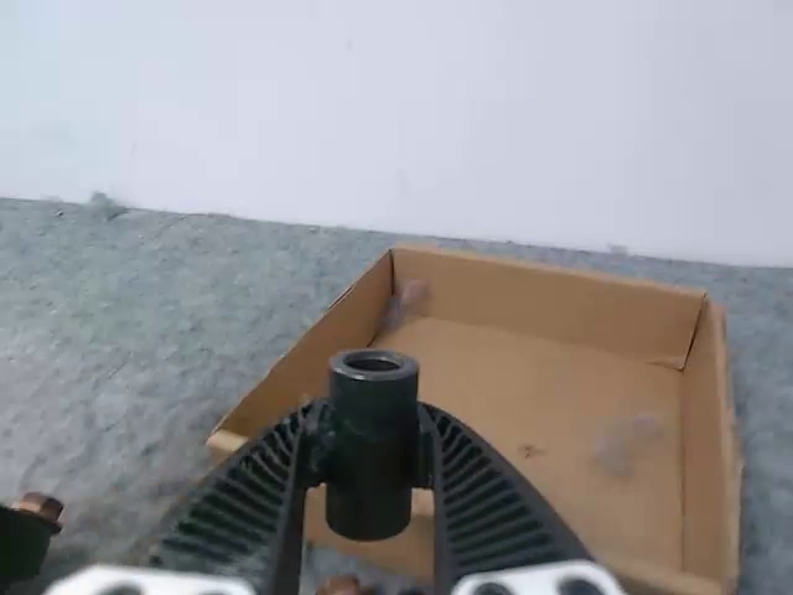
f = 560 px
The length of the black sleeve at (372, 435) is what? -> 1.5 inches.
Does the black sleeve at (372, 435) have a width larger than 1.8 inches? -> No.
What is the direct line distance between the cardboard box at (545, 291) and the black sleeve at (372, 435)? -> 7.6 inches.
Depth of the cardboard box at (545, 291) from the viewer? -> 11.1 inches.
